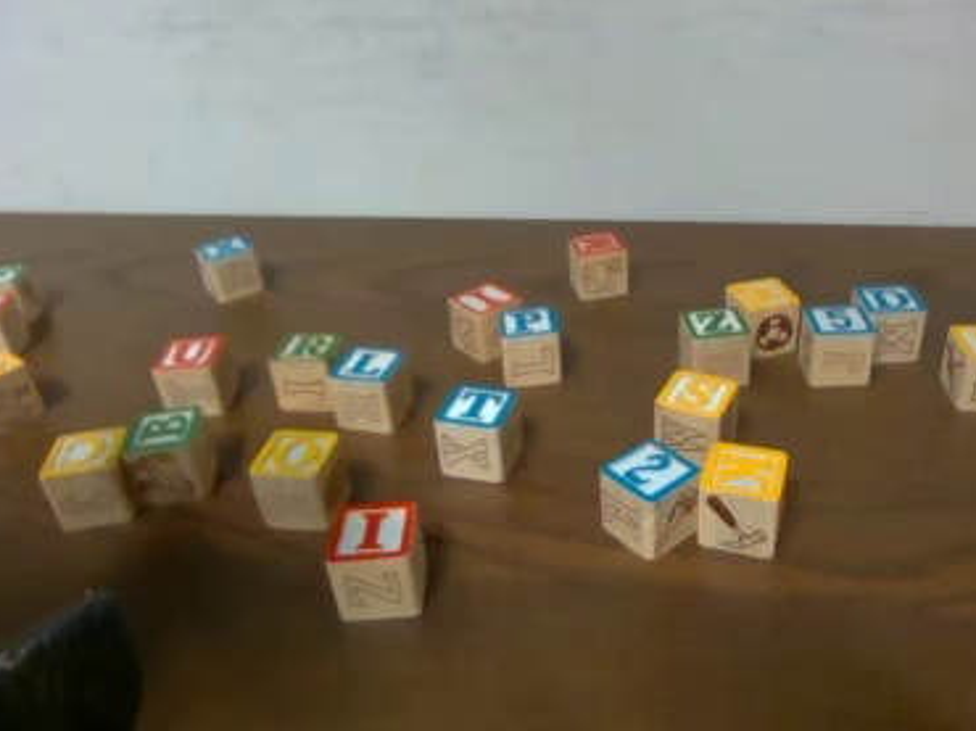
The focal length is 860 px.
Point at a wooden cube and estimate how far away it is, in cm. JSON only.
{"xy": [373, 560], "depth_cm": 29.9}
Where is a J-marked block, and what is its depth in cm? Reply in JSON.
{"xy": [650, 481], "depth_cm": 32.4}
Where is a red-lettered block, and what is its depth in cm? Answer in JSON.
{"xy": [191, 365], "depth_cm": 41.7}
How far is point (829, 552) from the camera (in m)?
0.333
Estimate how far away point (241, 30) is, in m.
0.593
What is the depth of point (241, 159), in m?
0.645
